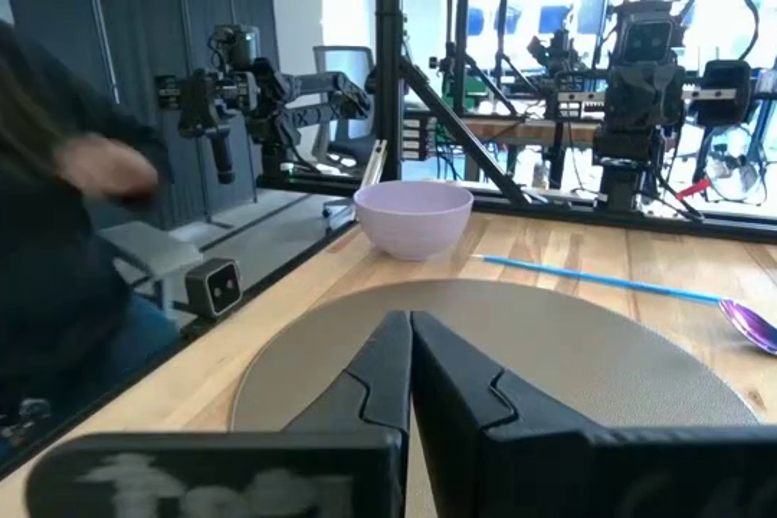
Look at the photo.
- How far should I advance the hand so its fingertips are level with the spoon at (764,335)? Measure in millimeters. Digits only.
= 252
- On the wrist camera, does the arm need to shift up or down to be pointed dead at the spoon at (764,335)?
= down
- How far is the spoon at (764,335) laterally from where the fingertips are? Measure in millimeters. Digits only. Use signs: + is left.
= -325
